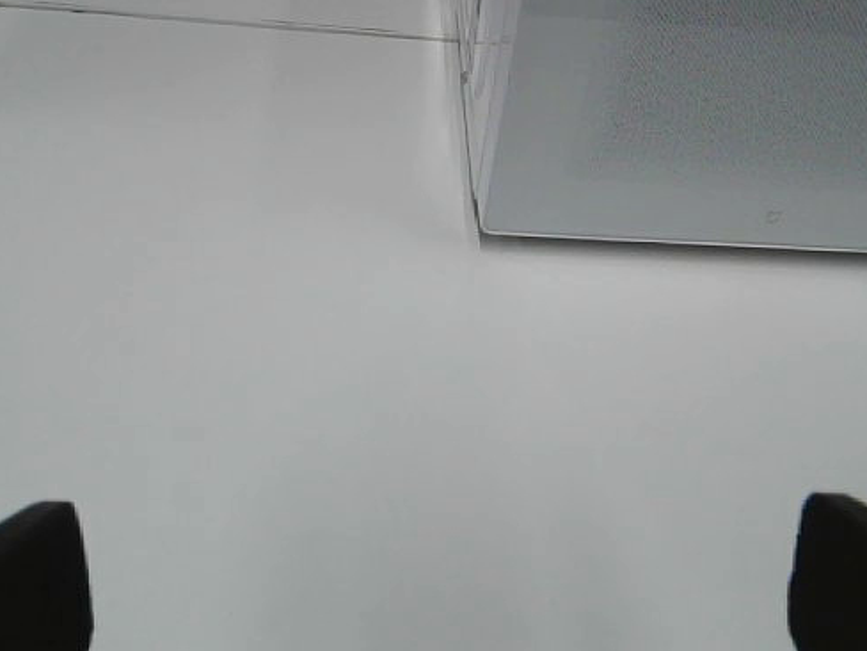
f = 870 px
Q1. To get the tool pointing straight at the white microwave @ (748, 88), which way do I go and by how much?
[A] right: 6.4 in; up: 1.1 in [B] right: 6.4 in; down: 1.1 in [C] left: 6.4 in; up: 1.1 in [D] left: 6.4 in; down: 1.1 in
A1. A

Q2. tcp to the white microwave @ (748, 88) along the approach axis, how far
[A] 3.3 in [B] 6.9 in [C] 1.6 in [D] 14.4 in
A2. D

